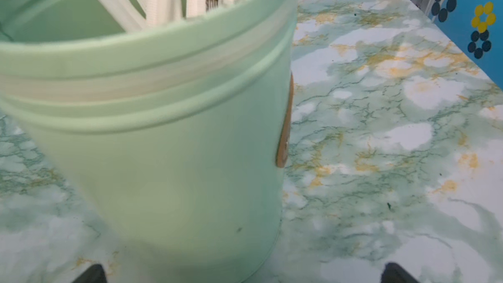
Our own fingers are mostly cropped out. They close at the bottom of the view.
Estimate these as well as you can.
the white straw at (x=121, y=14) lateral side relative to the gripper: left
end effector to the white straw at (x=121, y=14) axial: 2.0 inches
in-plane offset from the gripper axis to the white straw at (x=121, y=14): 1.8 inches left, 2.9 inches up
